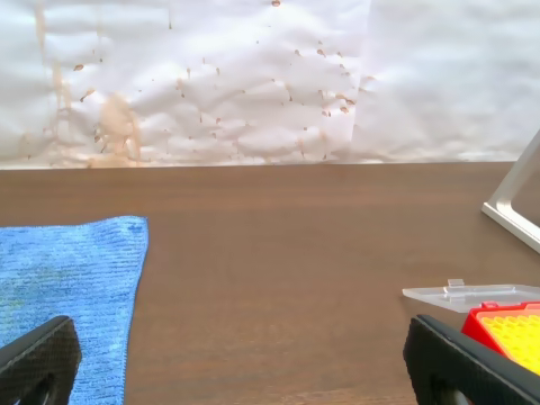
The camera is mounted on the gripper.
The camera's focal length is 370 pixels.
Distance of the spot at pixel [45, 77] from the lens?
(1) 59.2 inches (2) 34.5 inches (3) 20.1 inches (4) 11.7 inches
(3) 20.1 inches
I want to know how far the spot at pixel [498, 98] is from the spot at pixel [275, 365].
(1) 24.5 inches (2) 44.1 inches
(1) 24.5 inches
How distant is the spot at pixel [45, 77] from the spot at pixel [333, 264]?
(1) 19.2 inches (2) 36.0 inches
(1) 19.2 inches
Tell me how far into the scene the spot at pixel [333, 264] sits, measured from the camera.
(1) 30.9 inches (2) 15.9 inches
(2) 15.9 inches
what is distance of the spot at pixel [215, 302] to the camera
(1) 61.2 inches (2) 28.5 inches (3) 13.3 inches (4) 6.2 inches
(3) 13.3 inches
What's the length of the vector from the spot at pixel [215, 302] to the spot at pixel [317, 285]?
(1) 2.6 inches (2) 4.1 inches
(2) 4.1 inches
